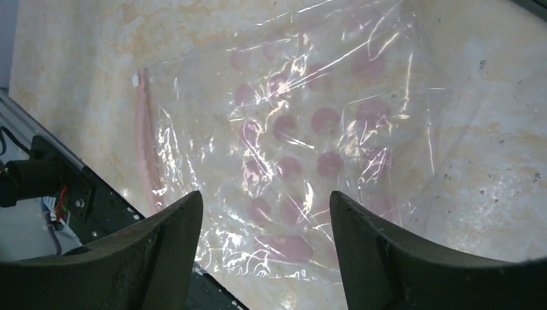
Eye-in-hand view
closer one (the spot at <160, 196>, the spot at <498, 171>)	The spot at <498, 171>.
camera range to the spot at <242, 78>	29.1 centimetres.
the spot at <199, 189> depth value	33.0 centimetres.
